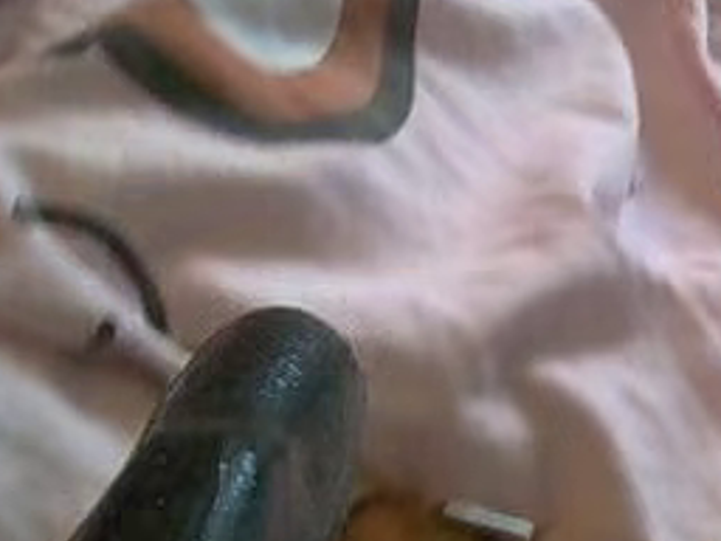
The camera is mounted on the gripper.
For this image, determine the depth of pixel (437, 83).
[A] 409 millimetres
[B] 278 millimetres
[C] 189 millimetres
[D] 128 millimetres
[B] 278 millimetres
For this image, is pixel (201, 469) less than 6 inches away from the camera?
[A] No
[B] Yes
[B] Yes
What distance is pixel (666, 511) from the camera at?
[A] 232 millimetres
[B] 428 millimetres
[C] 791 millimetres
[A] 232 millimetres
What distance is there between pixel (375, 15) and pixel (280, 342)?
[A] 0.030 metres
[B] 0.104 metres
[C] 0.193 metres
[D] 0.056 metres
[C] 0.193 metres
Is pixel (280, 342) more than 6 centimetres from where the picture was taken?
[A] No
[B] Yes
[B] Yes
